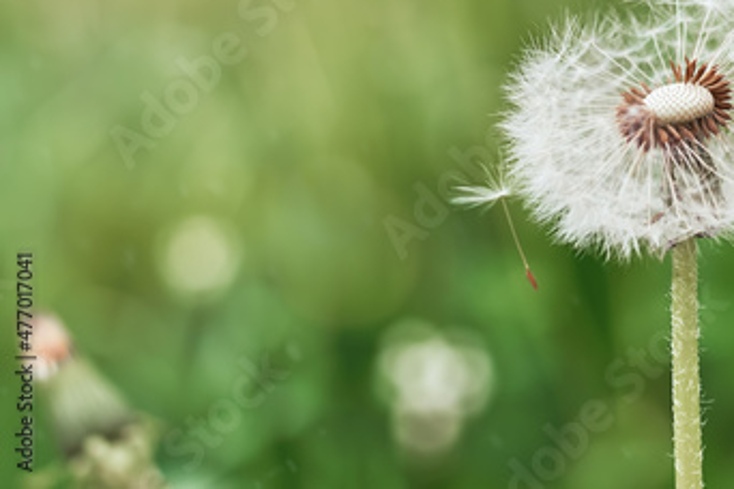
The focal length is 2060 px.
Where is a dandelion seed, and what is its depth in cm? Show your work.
Position in the image: (492, 200)
Edges: (486, 168), (535, 288)
Span in pixels = √((535 − 486)² + (288 − 168)²) = 130 px
Physical span ≈ 1.5 cm
Depth = focal length × physical span / span in pixels = 2060 × 1.5 / 130 = 23.8 cm
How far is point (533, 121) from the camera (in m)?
0.24
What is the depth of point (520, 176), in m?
0.24
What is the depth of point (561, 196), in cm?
23.1
